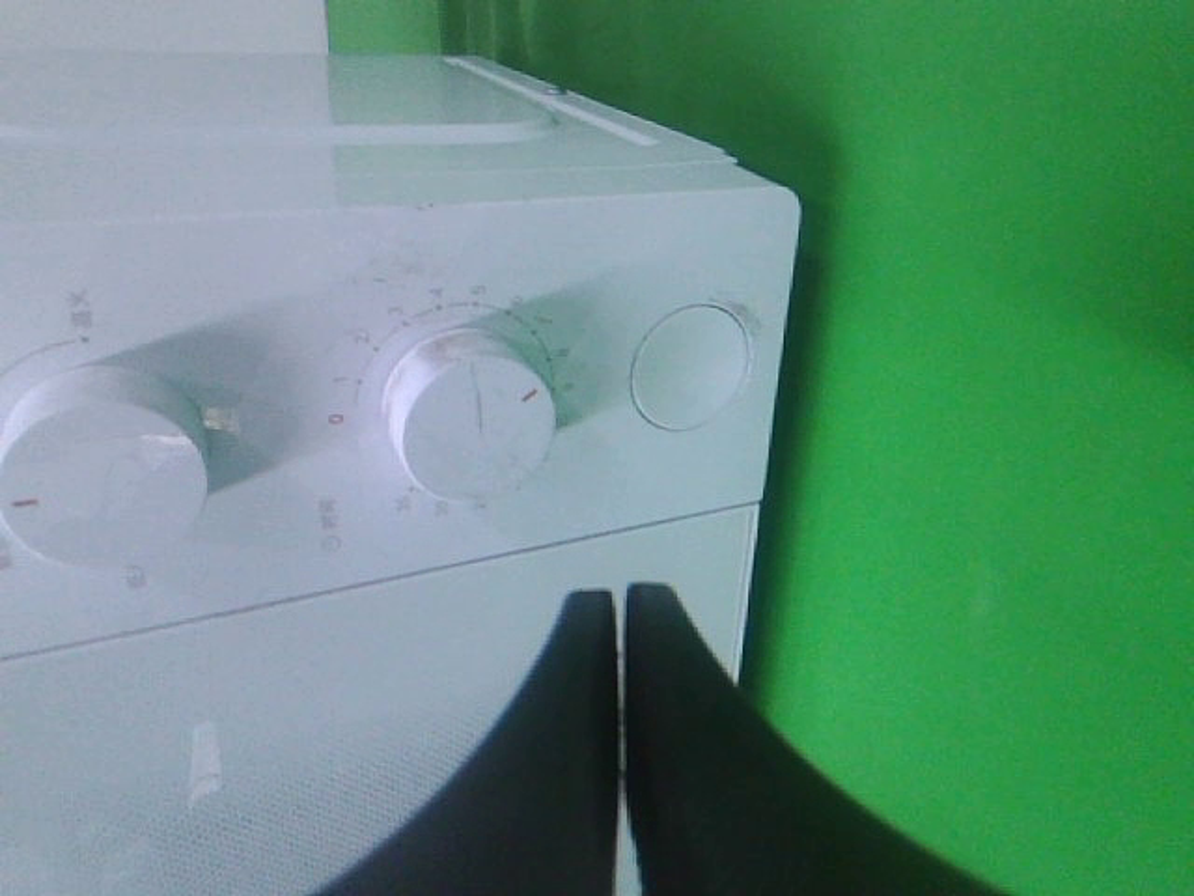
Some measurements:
Would a ruler show the round button as wider than 0.017 meters?
yes
Given the round button and the timer knob, return the one closer to the camera.
the timer knob
